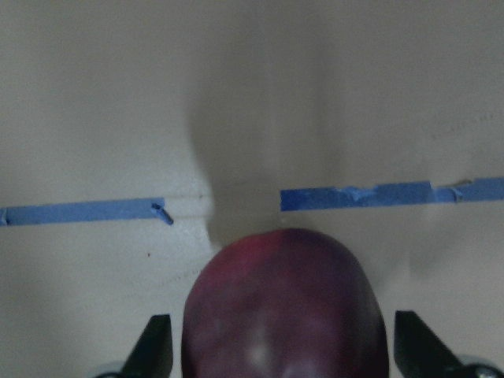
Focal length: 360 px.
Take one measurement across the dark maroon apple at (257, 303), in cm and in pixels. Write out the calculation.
True size ≈ 7.8 cm
Edges: (186, 303), (376, 303)
Apparent size = 376 - 186 = 190 px
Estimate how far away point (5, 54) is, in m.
0.140
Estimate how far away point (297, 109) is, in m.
0.136
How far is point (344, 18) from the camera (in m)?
0.122
